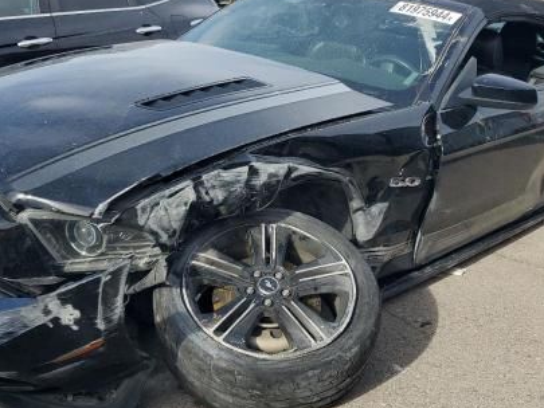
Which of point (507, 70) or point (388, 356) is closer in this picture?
point (388, 356)

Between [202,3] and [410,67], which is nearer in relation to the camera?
[410,67]

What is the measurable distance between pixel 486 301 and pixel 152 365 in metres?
1.92

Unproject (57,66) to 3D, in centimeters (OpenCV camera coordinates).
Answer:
(-98, -63, 299)

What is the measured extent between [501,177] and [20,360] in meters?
2.56

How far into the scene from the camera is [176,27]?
5.28 metres

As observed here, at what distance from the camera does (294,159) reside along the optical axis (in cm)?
249

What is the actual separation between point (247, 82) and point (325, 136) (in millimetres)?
449

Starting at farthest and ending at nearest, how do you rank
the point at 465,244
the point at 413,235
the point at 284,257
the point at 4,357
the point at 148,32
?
the point at 148,32 > the point at 465,244 > the point at 413,235 > the point at 284,257 > the point at 4,357

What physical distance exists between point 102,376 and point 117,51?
5.83 ft

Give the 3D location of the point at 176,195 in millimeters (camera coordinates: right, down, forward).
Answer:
(-313, -29, 2196)

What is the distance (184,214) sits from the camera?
7.35ft

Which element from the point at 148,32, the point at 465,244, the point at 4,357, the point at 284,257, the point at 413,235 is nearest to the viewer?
the point at 4,357

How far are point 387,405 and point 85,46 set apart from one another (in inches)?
128

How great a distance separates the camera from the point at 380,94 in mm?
3010

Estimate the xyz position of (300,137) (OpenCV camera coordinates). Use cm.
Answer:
(10, -25, 251)

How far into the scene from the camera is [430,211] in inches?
122

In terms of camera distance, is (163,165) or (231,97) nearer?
(163,165)

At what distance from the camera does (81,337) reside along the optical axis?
79.5 inches

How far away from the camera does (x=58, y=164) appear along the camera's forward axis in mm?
2103

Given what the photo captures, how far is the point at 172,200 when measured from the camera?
2.19 m

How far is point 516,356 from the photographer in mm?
2997

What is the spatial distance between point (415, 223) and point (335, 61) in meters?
0.87
